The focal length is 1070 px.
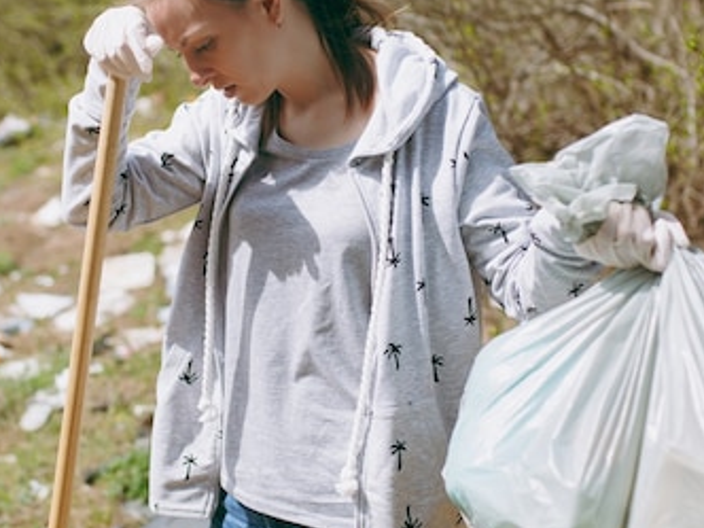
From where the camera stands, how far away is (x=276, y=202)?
5.21 ft

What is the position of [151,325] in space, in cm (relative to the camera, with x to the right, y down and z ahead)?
(-92, 28, 489)

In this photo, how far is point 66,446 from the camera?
160 centimetres

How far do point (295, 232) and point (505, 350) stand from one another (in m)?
0.38

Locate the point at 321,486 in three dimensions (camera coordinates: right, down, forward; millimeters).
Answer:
(-46, 326, 1580)

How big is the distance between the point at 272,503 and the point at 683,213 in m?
2.47

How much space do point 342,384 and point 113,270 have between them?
4129 mm

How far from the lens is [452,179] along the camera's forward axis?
1.49m

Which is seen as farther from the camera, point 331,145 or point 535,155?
point 535,155

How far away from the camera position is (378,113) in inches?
60.4

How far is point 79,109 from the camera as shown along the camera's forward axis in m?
1.56

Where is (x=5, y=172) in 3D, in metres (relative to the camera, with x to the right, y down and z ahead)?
(-2.56, -0.67, 7.73)

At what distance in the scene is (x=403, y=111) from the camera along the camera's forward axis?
1512 mm

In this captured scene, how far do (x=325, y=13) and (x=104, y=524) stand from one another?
7.26 ft

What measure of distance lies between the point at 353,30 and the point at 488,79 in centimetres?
233

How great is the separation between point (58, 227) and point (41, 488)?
3100 mm

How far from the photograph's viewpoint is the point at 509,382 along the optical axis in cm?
131

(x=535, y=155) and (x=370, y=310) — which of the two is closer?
(x=370, y=310)

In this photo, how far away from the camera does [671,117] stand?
360 centimetres

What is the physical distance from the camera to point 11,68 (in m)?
9.27
